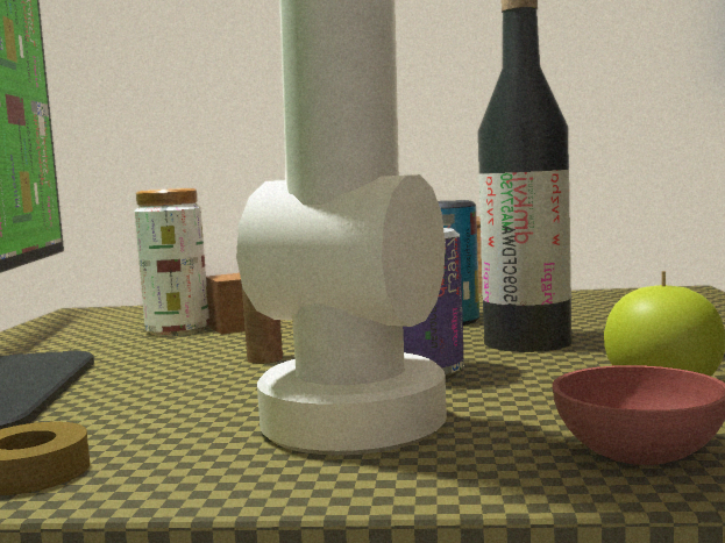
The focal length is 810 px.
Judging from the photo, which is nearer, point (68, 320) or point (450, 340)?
point (450, 340)

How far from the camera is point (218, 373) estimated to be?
661mm

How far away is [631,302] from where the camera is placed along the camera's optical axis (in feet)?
1.759

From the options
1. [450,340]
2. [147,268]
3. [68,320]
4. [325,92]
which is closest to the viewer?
[325,92]

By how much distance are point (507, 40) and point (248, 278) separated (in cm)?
33.4

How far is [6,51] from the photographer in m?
0.772

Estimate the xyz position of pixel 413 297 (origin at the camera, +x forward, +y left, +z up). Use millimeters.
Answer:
(473, -30, -15)

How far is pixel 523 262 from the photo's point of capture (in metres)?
0.671

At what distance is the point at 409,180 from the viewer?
1.526 ft

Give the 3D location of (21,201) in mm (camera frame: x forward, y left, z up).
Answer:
(788, 330, 67)

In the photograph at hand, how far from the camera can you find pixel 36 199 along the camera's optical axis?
2.733 ft

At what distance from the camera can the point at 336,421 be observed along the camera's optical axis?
45.2 cm

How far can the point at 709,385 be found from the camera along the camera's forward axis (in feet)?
1.455

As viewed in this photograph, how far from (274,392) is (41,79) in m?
0.566

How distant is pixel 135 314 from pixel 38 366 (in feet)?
0.979

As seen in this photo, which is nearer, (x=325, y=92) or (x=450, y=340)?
(x=325, y=92)

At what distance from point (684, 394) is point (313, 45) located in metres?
0.287
